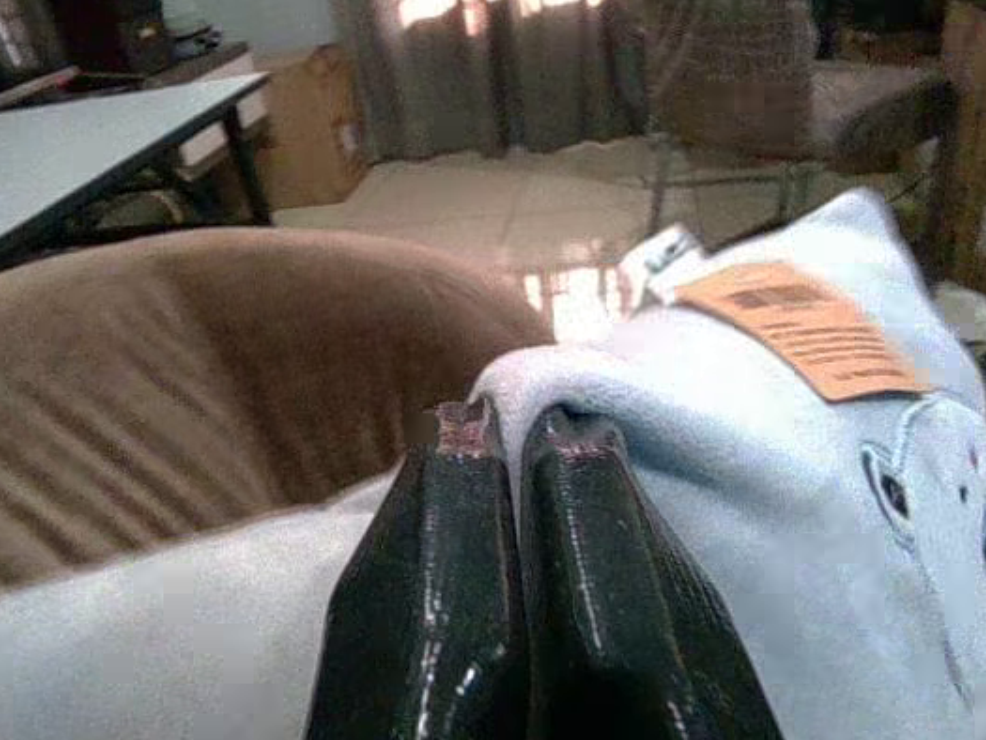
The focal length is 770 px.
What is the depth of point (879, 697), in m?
0.11
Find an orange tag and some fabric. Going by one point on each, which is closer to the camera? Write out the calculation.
Orange tag: pixel (795, 314), depth ≈ 15.7 cm
Fabric: pixel (61, 414), depth ≈ 55.2 cm
Depths: 15.7 < 55.2
Closer to the camera: orange tag
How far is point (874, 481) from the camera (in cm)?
12.3
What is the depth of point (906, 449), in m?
0.14
